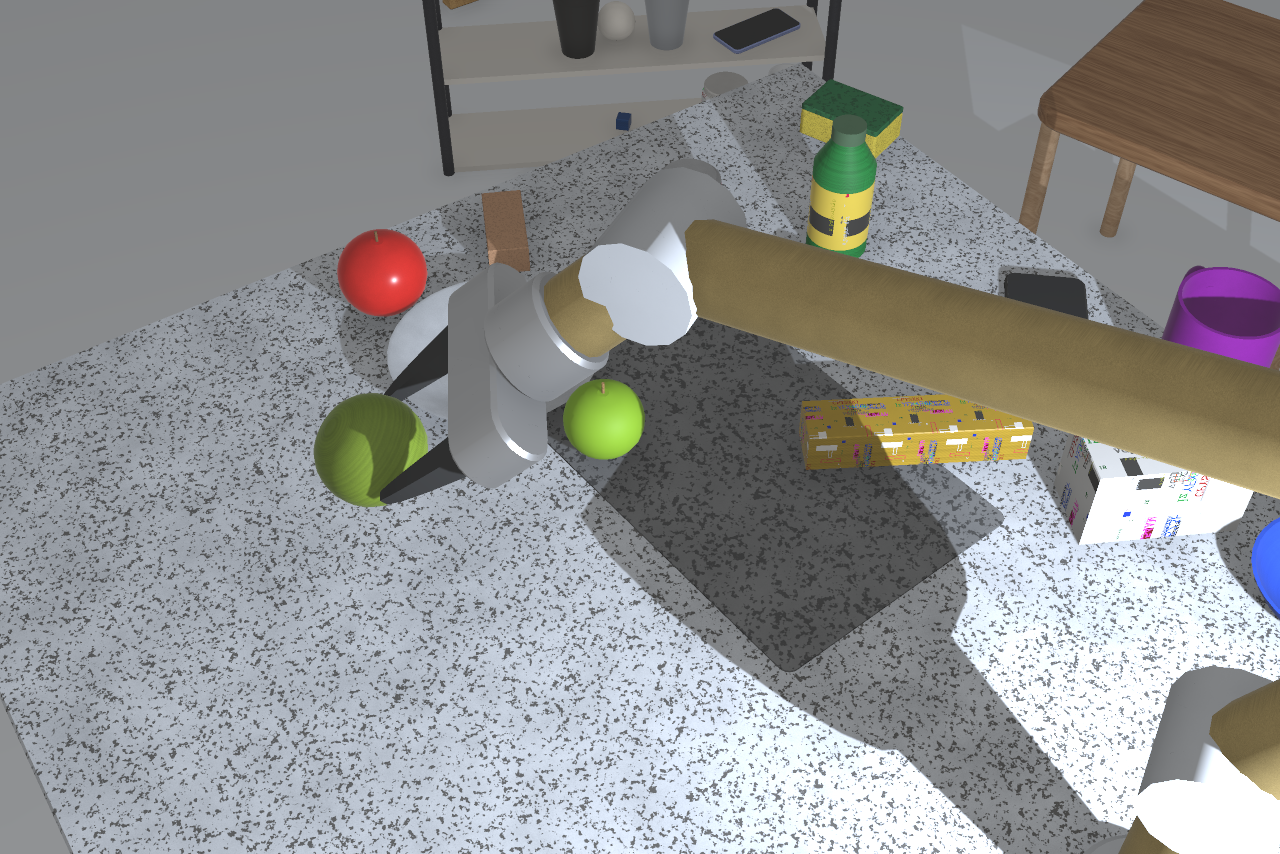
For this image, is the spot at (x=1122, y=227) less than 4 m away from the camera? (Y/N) Y
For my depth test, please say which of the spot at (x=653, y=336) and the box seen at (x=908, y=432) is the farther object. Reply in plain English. The box seen at (x=908, y=432), by depth.
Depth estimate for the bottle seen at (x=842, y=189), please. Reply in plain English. It's about 1.30 m away.
